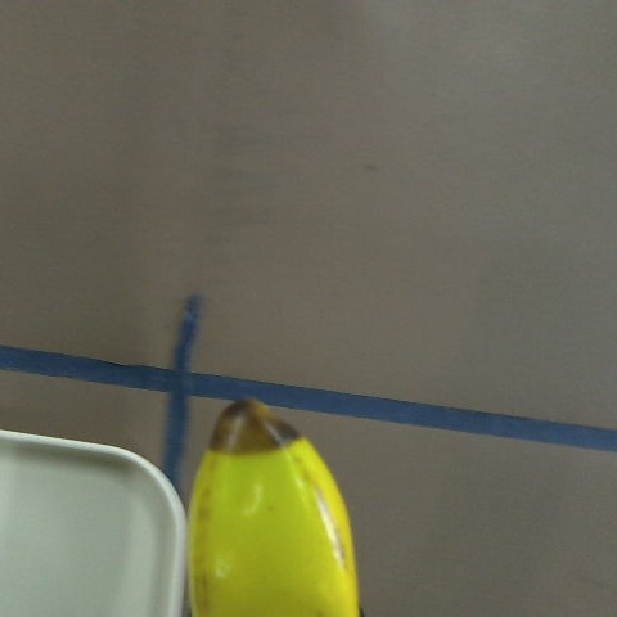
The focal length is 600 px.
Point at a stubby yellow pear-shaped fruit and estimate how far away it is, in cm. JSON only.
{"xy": [271, 536], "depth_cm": 13.1}
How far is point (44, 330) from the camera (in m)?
0.259
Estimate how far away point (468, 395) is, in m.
0.270
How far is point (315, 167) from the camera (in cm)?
27.7
